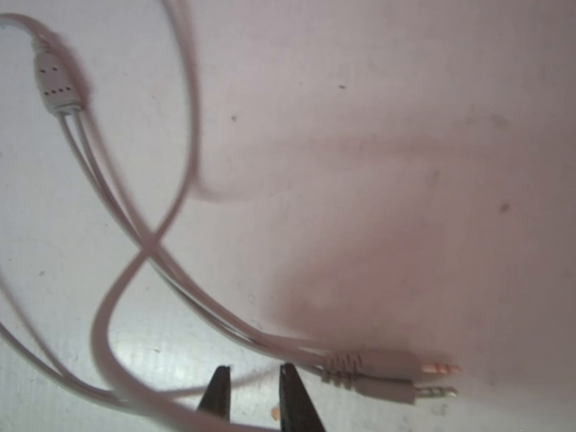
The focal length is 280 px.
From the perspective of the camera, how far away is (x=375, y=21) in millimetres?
114

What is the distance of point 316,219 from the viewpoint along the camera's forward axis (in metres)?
0.118

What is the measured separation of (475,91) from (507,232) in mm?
49

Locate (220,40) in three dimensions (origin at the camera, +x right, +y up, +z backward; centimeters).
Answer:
(-3.0, 7.0, -11.9)

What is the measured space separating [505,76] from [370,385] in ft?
0.386

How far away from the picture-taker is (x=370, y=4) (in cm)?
11.4

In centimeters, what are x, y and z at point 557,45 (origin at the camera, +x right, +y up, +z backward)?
(9.2, 5.5, -11.0)

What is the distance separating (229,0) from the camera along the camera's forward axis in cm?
11.8

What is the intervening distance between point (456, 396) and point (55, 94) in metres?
0.211

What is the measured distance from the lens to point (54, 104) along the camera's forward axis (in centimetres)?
12.2

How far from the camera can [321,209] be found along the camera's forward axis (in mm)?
117

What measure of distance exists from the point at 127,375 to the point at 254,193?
0.103 m

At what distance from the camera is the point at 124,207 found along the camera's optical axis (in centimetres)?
12.5

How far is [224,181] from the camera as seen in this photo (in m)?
0.120

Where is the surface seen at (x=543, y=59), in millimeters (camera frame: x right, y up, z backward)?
(88, 51, -110)

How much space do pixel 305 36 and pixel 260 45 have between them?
18 millimetres

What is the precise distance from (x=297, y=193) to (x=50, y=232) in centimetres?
12.4

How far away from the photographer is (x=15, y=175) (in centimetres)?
12.9
